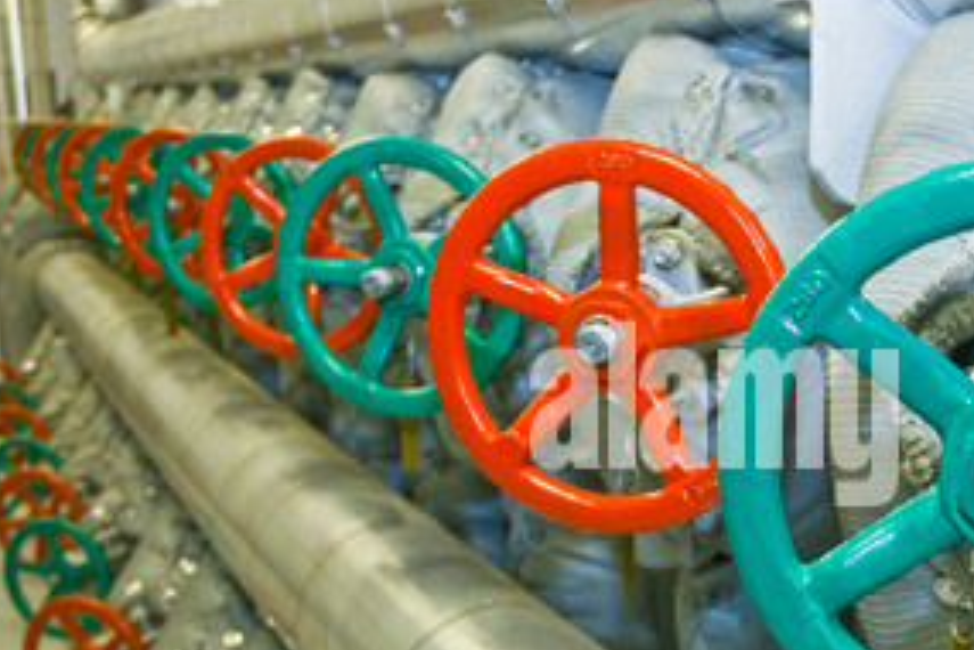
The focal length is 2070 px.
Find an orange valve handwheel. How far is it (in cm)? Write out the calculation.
Pixel: (592, 330)
Edges: (565, 521), (623, 141)
Span in the image = √((623 − 565)² + (521 − 141)²) = 384 px
True span ≈ 21.8 cm
Depth = focal length × true span / span in the image = 2070 × 21.8 / 384 = 117.5 cm
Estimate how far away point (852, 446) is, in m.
1.16
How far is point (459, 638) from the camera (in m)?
1.52
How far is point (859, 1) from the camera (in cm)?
124.0
